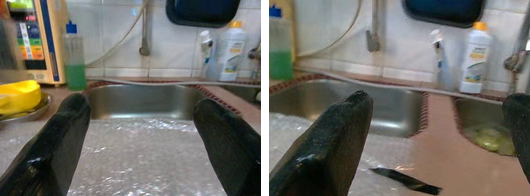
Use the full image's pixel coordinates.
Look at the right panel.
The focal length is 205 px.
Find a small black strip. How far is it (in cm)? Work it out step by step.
Location: (405, 182)
Edges: (373, 167), (439, 194)
Apparent size = sqrt((439 - 373)^2 + (194 - 167)^2) = 71 px
Actual size ≈ 9.1 cm
Distance from the camera = focal length * actual size / apparent size = 205 * 9.1 / 71 = 26.3 cm
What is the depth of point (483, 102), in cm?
64.3
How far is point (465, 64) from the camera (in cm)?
64.5
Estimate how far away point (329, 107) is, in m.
0.076
